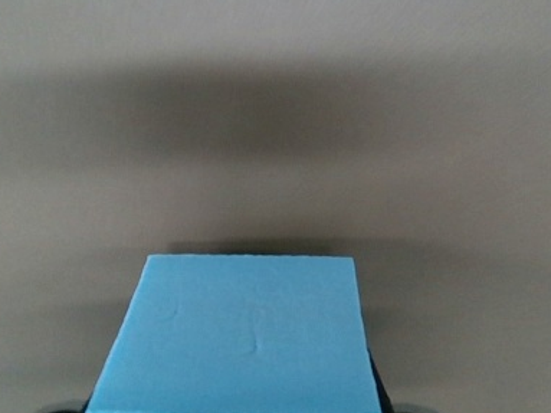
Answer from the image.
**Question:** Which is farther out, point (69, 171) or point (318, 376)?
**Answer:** Point (69, 171).

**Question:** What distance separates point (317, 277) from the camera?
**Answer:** About 159 mm.

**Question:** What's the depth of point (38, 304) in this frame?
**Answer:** About 189 mm.

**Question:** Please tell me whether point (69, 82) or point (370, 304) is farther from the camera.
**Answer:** Point (370, 304).

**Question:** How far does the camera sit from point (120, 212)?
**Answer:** About 176 mm.

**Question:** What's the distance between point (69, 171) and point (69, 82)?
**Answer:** About 28 mm.

